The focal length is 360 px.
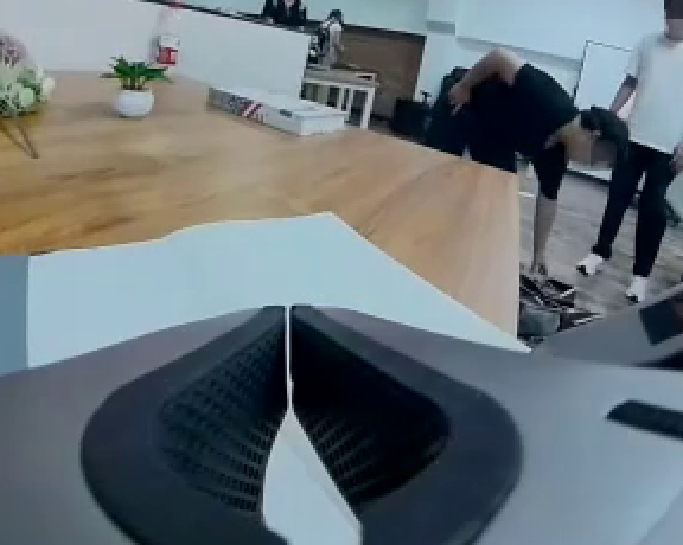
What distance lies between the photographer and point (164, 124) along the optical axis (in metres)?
0.44

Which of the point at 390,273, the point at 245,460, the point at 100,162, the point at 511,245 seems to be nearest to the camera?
the point at 245,460

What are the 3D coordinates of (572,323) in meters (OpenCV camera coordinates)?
(0.971, 0.268, 1.509)

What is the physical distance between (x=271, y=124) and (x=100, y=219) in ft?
1.35

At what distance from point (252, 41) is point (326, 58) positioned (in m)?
3.32

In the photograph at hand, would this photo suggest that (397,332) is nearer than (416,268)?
Yes

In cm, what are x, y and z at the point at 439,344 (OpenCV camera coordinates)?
(2.4, 1.8, 9.3)

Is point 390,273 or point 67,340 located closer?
point 67,340

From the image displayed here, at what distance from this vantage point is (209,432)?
0.267 feet

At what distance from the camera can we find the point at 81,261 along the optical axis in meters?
0.18

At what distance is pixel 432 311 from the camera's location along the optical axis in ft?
0.76

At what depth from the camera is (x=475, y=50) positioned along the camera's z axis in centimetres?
379.3

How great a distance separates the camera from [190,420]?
7.4 cm

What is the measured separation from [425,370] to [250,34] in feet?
4.51

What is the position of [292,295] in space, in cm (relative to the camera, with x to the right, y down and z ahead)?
(-2.8, 1.4, 21.4)

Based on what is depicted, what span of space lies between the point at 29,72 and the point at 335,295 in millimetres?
518

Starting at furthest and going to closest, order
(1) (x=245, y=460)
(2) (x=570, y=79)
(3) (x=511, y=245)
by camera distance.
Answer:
1. (2) (x=570, y=79)
2. (3) (x=511, y=245)
3. (1) (x=245, y=460)

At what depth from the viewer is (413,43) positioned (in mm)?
4047

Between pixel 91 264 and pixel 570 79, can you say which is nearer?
pixel 91 264

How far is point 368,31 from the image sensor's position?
4132mm

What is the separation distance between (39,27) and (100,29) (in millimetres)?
169

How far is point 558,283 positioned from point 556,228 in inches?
43.49

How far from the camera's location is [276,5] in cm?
229.0
